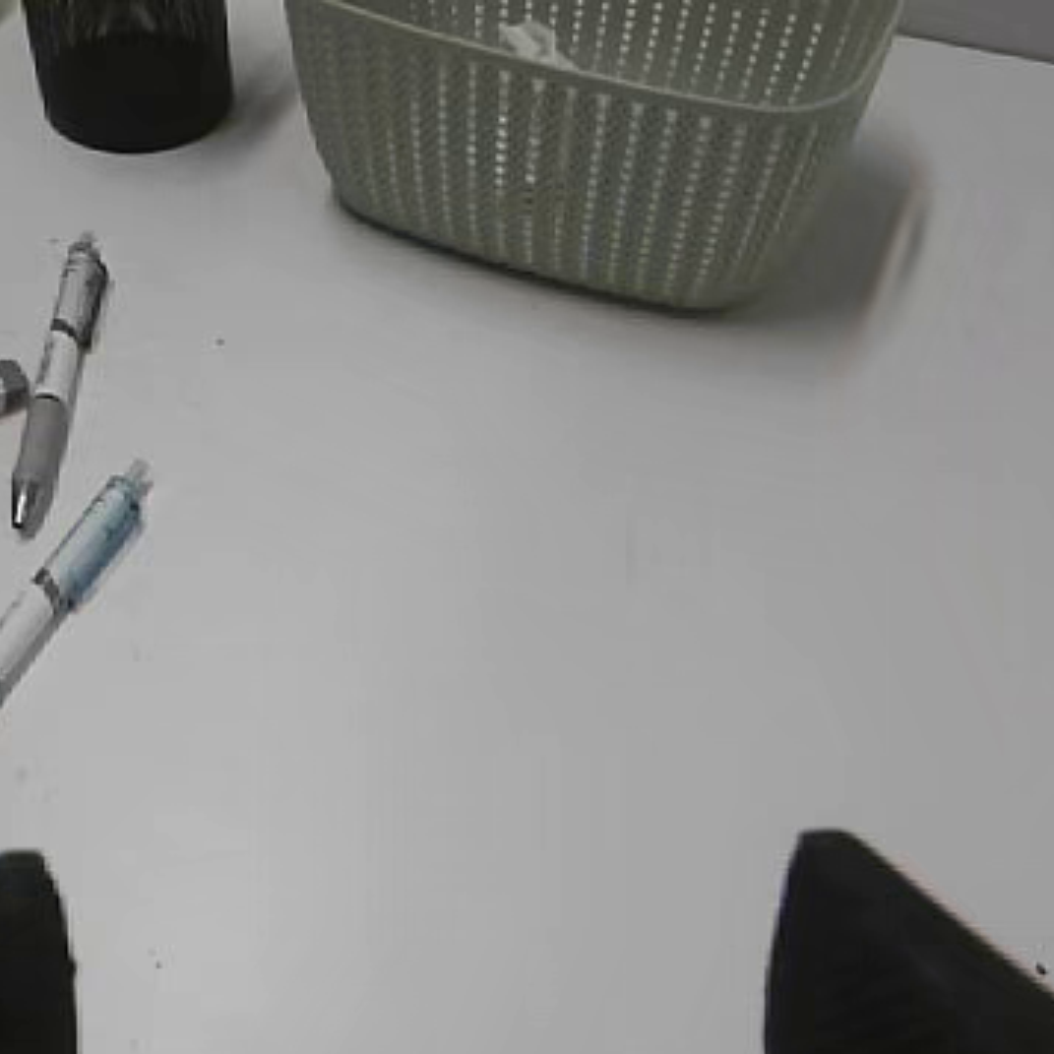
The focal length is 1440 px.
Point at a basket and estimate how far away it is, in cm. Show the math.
Location: (656, 169)
Edge pixels: (323, 153), (837, 153)
Apparent size = 837 - 323 = 514 px
Real size ≈ 18.1 cm
Depth = focal length * real size / apparent size = 1440 * 18.1 / 514 = 50.7 cm
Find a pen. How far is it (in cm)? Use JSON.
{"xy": [104, 529], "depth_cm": 44.0}
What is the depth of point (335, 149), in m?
0.525
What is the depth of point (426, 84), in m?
0.478
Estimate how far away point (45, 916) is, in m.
0.112
